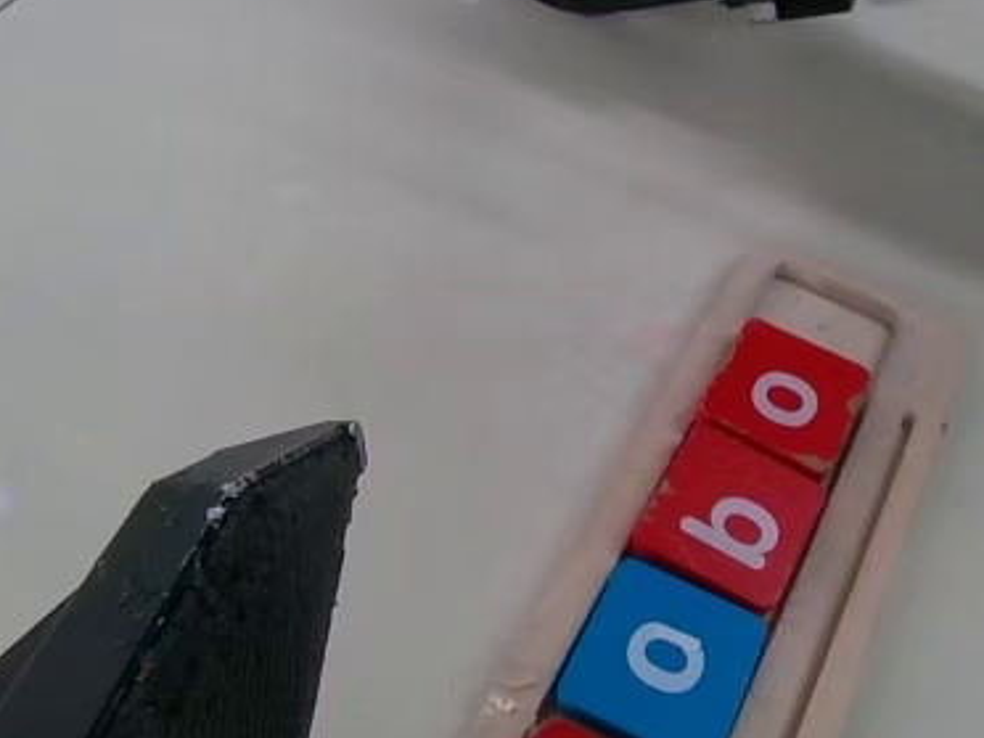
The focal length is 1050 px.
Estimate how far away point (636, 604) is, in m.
0.196
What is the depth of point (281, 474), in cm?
8.2
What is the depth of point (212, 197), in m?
0.239
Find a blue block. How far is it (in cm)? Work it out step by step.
Location: (665, 657)
Endpoints: (587, 627), (742, 702)
Size in pixels = √((742 − 587)² + (702 − 627)²) = 172 px
Physical size ≈ 3.1 cm
Distance = focal length × physical size / size in pixels = 1050 × 3.1 / 172 = 18.9 cm
